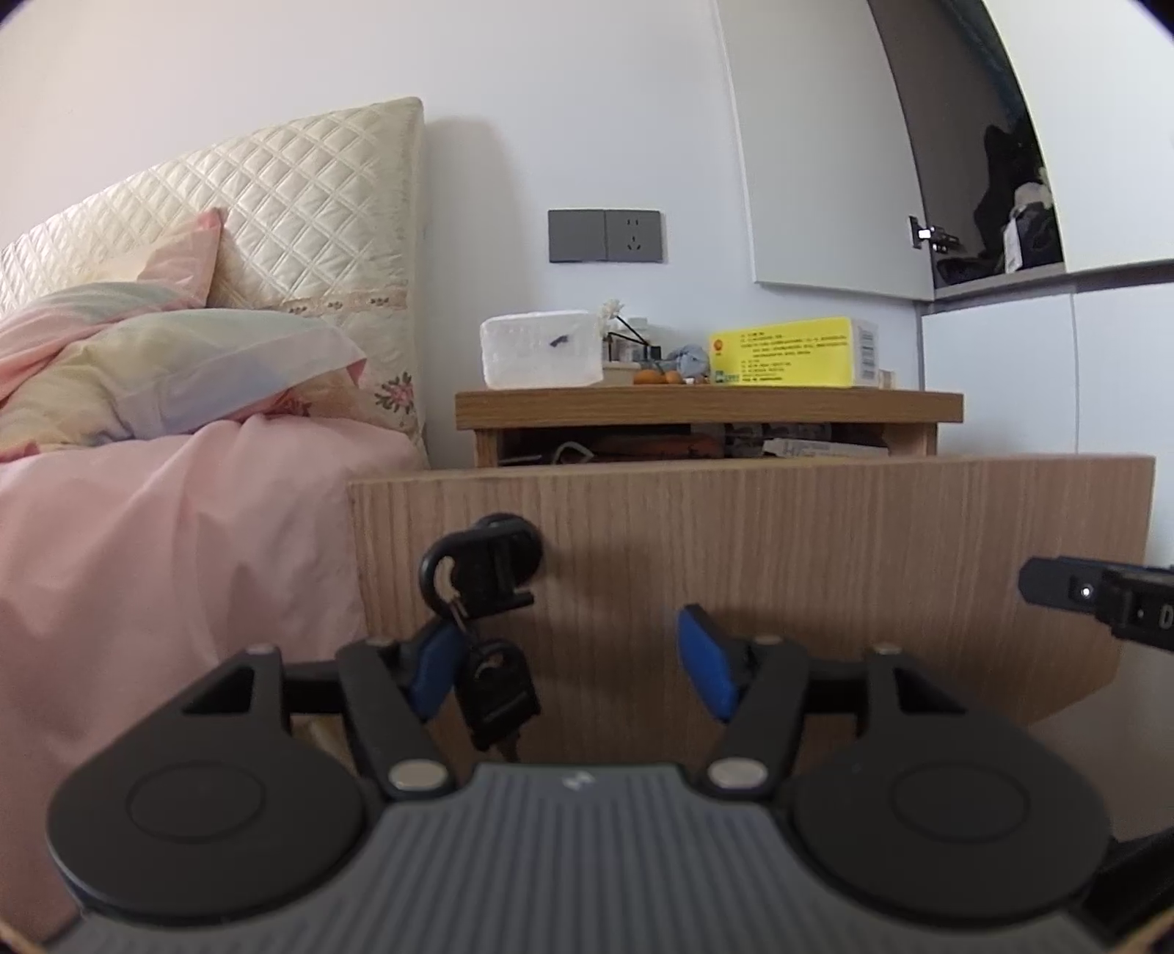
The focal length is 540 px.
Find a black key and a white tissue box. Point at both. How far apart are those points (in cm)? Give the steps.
Black key: at (495, 687), depth ≈ 13.6 cm
White tissue box: at (540, 349), depth ≈ 38.8 cm
Difference in the image plane ≈ 15.5 cm
Depth difference = 38.8 − 13.6 = 25.2 cm
Straight-line distance = √(difference in the image plane² + depth difference²) = √(15.5² + 25.2²) = 29.6 cm
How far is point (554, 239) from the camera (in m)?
0.750
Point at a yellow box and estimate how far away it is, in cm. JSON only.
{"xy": [821, 352], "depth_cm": 37.4}
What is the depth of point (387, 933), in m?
0.034
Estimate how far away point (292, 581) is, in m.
0.269
